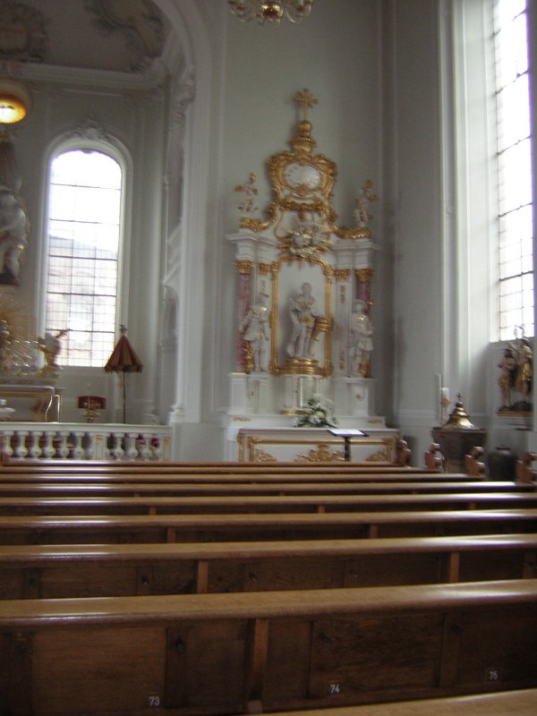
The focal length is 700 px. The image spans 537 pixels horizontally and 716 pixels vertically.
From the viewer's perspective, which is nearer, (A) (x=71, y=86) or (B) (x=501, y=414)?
(B) (x=501, y=414)

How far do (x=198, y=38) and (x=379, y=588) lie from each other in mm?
10023

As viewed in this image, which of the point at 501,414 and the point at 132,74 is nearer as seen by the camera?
the point at 501,414

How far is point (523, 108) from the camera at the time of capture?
8898mm

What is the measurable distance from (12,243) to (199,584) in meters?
12.6

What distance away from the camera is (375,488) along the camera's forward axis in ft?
14.1

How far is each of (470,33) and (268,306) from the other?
458cm

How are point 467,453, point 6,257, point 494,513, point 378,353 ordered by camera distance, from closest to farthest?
1. point 494,513
2. point 467,453
3. point 378,353
4. point 6,257

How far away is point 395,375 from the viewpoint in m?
10.3

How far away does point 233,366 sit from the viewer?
32.2 feet

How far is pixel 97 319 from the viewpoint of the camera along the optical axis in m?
14.8

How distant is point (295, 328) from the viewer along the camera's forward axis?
32.4 feet

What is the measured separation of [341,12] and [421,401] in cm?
619

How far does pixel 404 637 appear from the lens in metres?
2.03

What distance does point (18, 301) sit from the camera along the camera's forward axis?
1391 cm

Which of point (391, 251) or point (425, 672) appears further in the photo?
point (391, 251)

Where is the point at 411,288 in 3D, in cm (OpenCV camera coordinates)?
(204, -99, 1002)

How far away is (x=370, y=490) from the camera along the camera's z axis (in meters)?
4.25

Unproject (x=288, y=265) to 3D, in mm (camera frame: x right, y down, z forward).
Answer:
(292, -1343, 10164)

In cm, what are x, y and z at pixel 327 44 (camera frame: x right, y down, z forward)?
(91, -485, 1084)

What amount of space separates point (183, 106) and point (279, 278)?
323 centimetres

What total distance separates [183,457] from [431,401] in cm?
344

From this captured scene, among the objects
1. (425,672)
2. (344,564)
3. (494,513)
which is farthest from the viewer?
(494,513)
